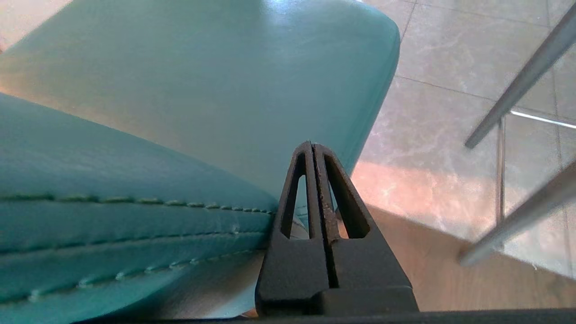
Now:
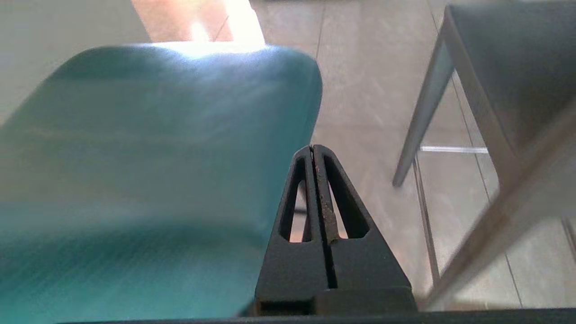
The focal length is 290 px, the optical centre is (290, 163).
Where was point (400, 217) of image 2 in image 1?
[466, 174]
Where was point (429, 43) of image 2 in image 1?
[535, 25]
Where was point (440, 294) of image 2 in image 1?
[514, 222]
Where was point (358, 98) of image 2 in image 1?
[446, 61]
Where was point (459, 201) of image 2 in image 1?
[529, 176]
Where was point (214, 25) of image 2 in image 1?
out of view
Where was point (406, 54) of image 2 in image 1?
[507, 31]
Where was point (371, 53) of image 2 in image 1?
[469, 22]
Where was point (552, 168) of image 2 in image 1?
out of view
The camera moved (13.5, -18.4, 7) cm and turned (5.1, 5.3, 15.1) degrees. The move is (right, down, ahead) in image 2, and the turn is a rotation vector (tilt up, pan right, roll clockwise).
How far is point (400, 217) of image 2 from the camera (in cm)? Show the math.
In image 1: (466, 174)
Lens distortion: small
With the camera's turn undone = (466, 174) rotated by (-5.1, -5.3, -15.1) degrees = (432, 158)
Parallax in y = 158 − 217 = -59 px
Pixels from centre = 158 − 163 = -5 px
Depth = (focal length × move down − pixels from centre × move ahead) ÷ parallax = (290 × (-18.4) − (-5) × 7) ÷ (-59) = (-5336 − (-35)) ÷ (-59) = -5301 ÷ (-59) = 89.8 cm
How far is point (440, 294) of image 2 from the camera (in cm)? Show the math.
In image 1: (514, 222)
Lens distortion: small
With the camera's turn undone = (514, 222) rotated by (-5.1, -5.3, -15.1) degrees = (487, 190)
Parallax in y = 190 − 294 = -104 px
Pixels from centre = 190 − 163 = 27 px
Depth = (focal length × move down − pixels from centre × move ahead) ÷ parallax = (290 × (-18.4) − 27 × 7) ÷ (-104) = (-5336 − 189) ÷ (-104) = -5525 ÷ (-104) = 53.1 cm
